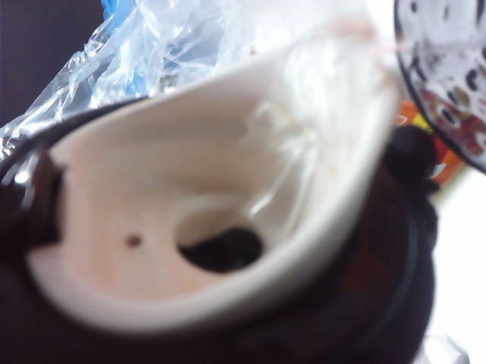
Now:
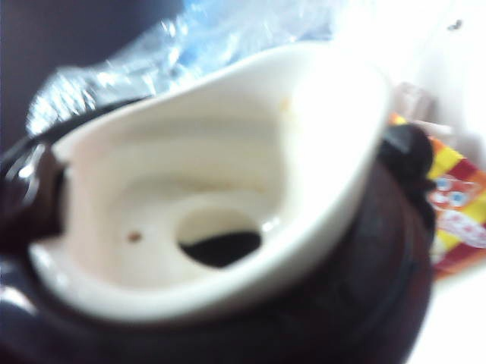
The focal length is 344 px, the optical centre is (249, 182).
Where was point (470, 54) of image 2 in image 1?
out of view
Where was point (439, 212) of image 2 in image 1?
hidden
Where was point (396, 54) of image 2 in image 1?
[302, 11]
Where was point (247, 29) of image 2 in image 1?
[137, 35]
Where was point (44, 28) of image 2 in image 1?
out of view
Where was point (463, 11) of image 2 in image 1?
out of view
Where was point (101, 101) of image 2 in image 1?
hidden
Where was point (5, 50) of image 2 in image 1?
out of view
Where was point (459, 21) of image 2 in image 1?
out of view
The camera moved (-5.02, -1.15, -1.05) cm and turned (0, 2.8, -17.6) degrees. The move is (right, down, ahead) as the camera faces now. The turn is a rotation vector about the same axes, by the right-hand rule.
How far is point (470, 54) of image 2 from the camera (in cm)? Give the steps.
Same point in image 1: out of view, so can't triangulate
Depth ≈ 21.7 cm
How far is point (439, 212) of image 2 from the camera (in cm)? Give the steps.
Same point in image 1: hidden, so can't triangulate
Depth ≈ 19.7 cm
